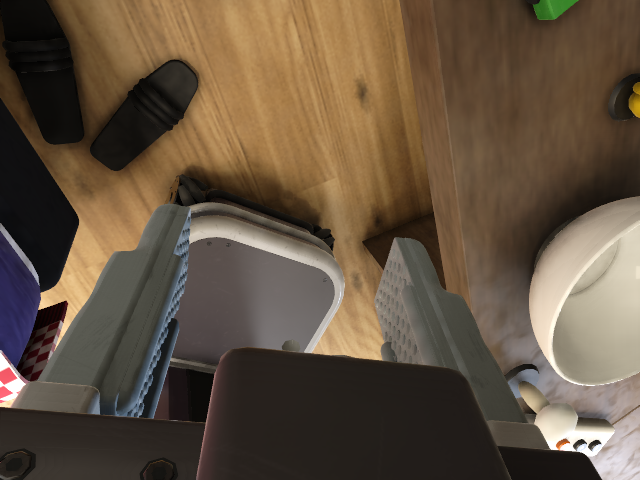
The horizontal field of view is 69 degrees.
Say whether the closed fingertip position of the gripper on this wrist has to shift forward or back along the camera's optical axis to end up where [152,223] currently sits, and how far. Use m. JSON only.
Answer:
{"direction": "back", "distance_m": 0.025}

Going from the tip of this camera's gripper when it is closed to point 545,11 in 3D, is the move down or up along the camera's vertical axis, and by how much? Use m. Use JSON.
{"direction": "up", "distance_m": 0.130}

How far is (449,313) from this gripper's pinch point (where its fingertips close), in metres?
0.058

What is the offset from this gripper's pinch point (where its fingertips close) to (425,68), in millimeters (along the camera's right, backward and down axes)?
(75, -127, -110)

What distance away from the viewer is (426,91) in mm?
295

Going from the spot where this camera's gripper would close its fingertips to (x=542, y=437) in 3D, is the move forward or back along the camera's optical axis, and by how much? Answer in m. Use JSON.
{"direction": "back", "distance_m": 0.067}

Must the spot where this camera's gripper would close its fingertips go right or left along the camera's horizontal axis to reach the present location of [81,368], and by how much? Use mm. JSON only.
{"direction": "left", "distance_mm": 33}

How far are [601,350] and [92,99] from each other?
0.928 meters

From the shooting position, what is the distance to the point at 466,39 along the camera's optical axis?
0.264m

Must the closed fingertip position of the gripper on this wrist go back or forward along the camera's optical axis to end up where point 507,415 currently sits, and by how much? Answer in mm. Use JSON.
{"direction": "back", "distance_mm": 62}

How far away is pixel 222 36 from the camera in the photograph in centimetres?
91.9

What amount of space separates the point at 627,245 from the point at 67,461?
0.411 m

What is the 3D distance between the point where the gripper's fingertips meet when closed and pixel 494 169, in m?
0.207

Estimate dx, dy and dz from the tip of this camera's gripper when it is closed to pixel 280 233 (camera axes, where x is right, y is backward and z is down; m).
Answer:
(-0.071, -0.807, -0.019)

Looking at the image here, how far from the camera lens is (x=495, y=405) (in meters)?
0.097

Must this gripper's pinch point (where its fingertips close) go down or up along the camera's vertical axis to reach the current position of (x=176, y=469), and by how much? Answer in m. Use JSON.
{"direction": "down", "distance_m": 0.025}

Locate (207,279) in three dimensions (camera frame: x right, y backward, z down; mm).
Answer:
(-213, -885, 75)

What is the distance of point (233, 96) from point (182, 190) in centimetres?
22.6

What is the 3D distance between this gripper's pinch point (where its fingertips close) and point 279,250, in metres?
0.746

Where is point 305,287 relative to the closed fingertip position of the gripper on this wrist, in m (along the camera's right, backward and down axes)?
(-0.019, -0.800, 0.092)
